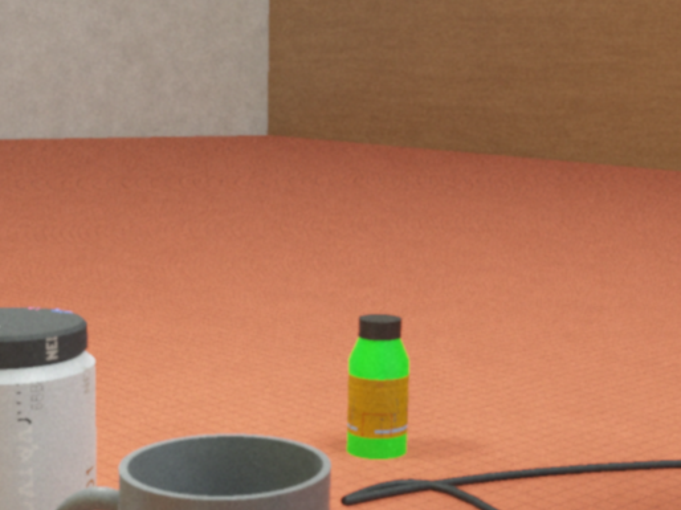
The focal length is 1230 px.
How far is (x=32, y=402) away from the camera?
1.783ft

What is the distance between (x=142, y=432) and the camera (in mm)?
896

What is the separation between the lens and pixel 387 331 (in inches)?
32.82

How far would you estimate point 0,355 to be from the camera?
0.54 metres

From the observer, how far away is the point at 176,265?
166.1 centimetres
